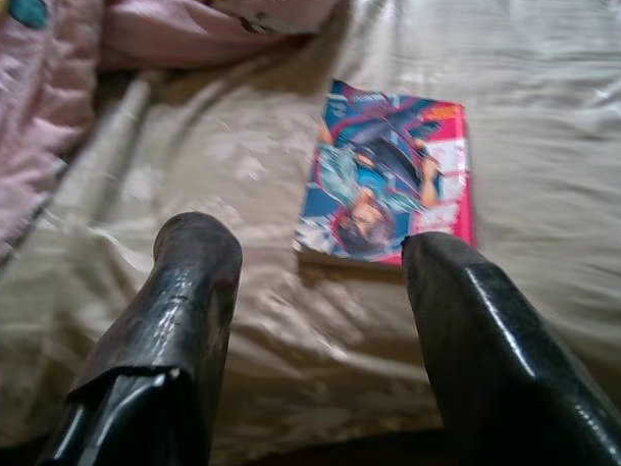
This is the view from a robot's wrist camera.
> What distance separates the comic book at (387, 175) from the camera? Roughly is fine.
0.36 m
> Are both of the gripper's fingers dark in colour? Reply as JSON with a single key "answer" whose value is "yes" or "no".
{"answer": "yes"}
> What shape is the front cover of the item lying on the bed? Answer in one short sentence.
It is rectangular.
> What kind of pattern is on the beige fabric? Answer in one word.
Floral
